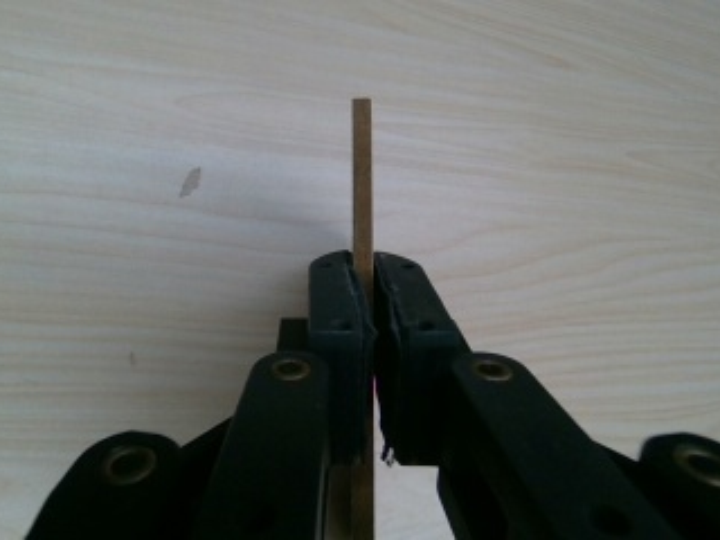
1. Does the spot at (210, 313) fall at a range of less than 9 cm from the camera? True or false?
false
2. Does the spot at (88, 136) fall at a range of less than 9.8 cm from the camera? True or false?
false
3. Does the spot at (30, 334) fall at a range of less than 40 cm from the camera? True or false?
true
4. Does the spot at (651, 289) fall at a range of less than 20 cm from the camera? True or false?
false
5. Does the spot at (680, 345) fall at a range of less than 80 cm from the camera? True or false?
true
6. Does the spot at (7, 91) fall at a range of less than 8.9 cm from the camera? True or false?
false
